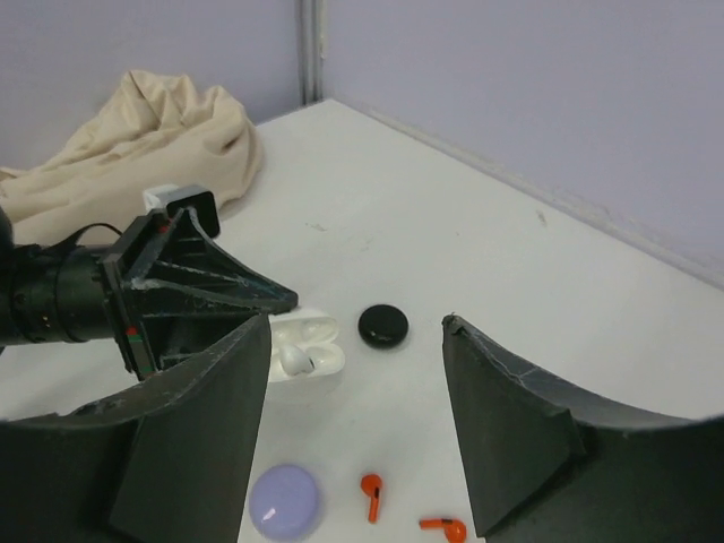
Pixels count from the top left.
Suppose a laser rangefinder on the camera measures both. Which reflection returns sooner, the white earbud located at x=295, y=361 or the black disc located at x=382, y=325?
Answer: The white earbud.
Which item needs only a narrow doorway for the arm to carry it through, the white earbud located at x=295, y=361 or the black disc located at x=382, y=325?
Answer: The white earbud.
